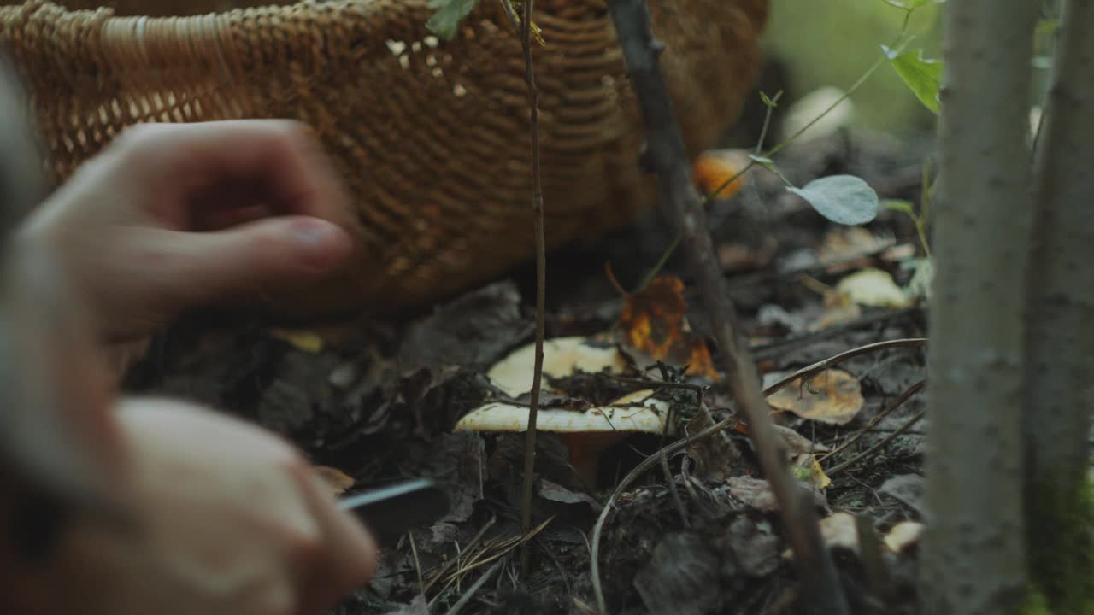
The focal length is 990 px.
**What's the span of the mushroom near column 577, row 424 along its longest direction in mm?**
~92 mm.

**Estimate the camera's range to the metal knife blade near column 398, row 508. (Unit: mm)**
~314 mm.

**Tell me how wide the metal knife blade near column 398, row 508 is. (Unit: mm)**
~16 mm.

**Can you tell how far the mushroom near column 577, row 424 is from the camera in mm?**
~411 mm.

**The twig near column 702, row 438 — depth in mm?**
~408 mm.

